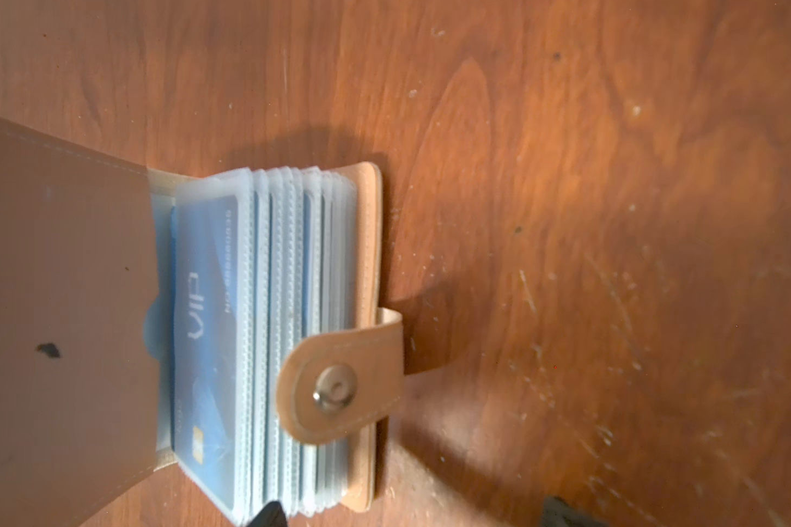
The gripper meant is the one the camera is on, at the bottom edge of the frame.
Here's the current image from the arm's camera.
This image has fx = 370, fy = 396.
Determine the displacement, expressed in the gripper frame, that brings the fingertips to the card holder seen at x=37, y=245. Round it. -> Go 9 centimetres left, 6 centimetres up and 2 centimetres forward.
